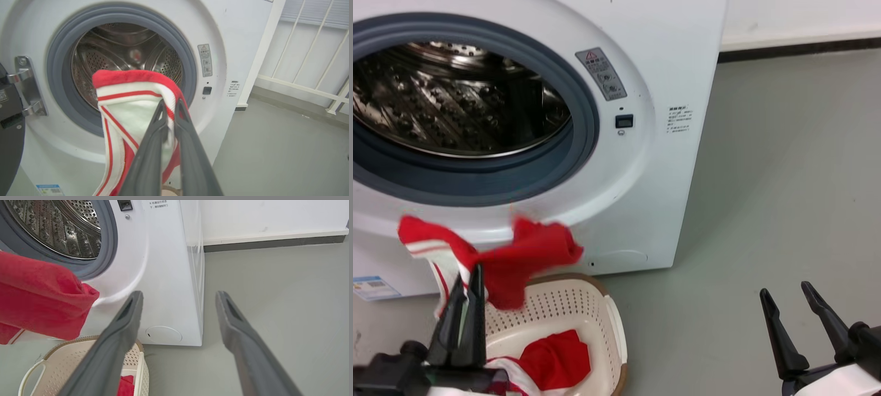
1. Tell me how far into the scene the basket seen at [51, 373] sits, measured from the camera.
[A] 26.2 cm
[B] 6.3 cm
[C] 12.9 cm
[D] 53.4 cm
[D] 53.4 cm
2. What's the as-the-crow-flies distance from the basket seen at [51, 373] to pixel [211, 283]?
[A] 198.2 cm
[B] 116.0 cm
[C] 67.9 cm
[C] 67.9 cm
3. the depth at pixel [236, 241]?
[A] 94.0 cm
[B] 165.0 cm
[A] 94.0 cm
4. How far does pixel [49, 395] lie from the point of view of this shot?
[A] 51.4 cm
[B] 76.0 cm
[A] 51.4 cm
